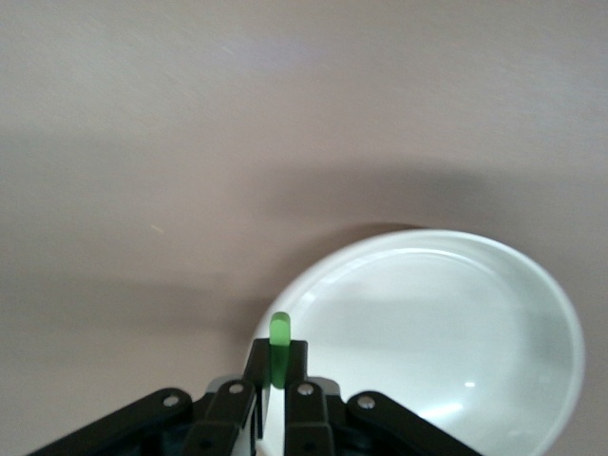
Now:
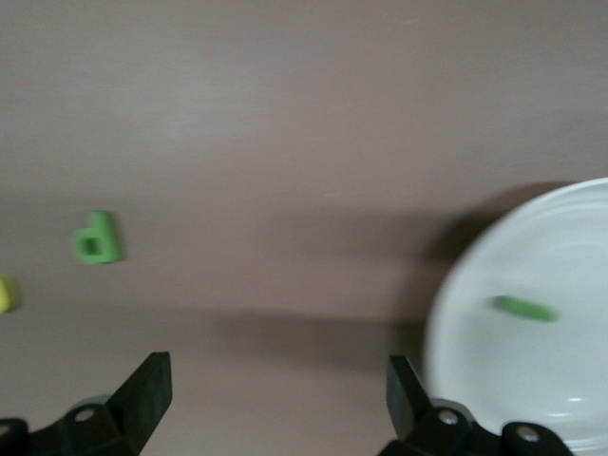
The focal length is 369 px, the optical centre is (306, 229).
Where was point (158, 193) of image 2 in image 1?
out of view
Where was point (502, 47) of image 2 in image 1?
[321, 85]
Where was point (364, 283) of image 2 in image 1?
[190, 318]
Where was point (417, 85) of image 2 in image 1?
[233, 121]
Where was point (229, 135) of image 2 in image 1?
[33, 164]
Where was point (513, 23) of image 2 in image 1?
[332, 60]
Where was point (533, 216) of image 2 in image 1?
[349, 261]
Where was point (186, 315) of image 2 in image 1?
[8, 346]
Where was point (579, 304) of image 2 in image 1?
[401, 342]
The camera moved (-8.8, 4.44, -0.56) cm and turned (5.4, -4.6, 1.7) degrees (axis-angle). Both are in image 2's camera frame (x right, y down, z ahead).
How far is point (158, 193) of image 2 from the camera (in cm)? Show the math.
In image 1: out of view, so can't triangulate
Depth ≈ 22.8 cm
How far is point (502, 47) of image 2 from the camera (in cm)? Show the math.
In image 1: (321, 85)
Lens distortion: small
Without the rotation = (321, 85) rotated by (-5.4, 4.6, -1.7) degrees = (346, 122)
Shift in x = 346 - 502 = -156 px
Pixels from centre = 346 - 306 = 40 px
Depth = (focal length · move right - pixels from centre · move ahead) / shift = (369 · (-8.8) - 40 · (-0.56)) / (-156) = (-3247.2 - (-22.4)) / (-156) = -3224.8 / (-156) = 20.7 cm
